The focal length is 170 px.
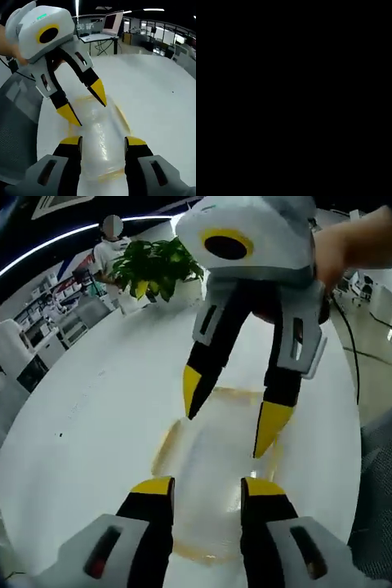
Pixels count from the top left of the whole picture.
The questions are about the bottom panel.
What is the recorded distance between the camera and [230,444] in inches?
9.15

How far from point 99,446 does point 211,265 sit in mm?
331

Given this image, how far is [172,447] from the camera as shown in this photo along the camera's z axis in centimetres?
25.0

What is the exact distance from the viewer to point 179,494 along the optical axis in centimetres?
20.0

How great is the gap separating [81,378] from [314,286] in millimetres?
610

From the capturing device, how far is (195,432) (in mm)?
259

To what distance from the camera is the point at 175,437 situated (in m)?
0.259

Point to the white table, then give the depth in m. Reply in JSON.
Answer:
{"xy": [89, 416], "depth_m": 0.345}

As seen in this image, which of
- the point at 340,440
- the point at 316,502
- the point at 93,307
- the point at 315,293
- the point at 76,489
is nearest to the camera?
the point at 315,293

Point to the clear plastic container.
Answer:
[213,455]

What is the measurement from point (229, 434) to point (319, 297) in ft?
0.687

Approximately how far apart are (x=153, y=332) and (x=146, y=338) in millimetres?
39

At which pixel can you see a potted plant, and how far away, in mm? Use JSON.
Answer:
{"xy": [154, 266], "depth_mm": 444}

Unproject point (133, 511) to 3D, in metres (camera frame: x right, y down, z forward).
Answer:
(-0.030, 0.055, 0.063)

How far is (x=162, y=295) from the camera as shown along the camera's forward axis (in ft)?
1.644

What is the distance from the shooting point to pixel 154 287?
1.545 feet

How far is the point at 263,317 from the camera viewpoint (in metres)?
0.139

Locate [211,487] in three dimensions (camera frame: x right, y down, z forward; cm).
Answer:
(1.8, 12.2, 19.9)

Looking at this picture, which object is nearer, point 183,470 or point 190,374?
point 190,374

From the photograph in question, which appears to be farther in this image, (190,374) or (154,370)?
(154,370)
